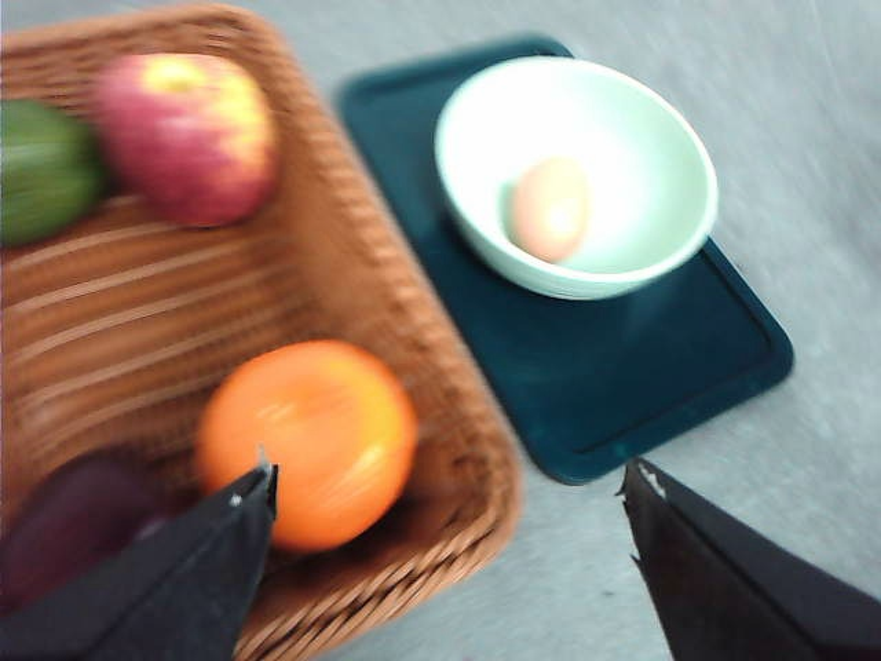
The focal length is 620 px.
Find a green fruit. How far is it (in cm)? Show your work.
Position in the image: (41, 168)
Opposite edges: (55, 108), (55, 232)
Size in the image = 232 − 108 = 124 px
Physical size ≈ 5.4 cm
Distance from the camera = focal length × physical size / size in the image = 620 × 5.4 / 124 = 27.0 cm
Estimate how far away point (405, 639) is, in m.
0.26
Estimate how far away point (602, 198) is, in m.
0.37
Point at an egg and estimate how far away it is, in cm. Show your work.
Position in the image: (551, 207)
Opposite edges: (508, 209), (589, 209)
Size in the image = 589 − 508 = 81 px
Physical size ≈ 4.5 cm
Distance from the camera = focal length × physical size / size in the image = 620 × 4.5 / 81 = 34.4 cm
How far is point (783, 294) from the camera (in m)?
0.37
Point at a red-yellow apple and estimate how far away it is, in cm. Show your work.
Position in the image: (186, 135)
Opposite edges: (185, 54), (185, 225)
Size in the image = 225 − 54 = 171 px
Physical size ≈ 7.4 cm
Distance from the camera = focal length × physical size / size in the image = 620 × 7.4 / 171 = 26.8 cm
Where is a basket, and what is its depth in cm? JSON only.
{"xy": [346, 276], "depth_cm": 28.3}
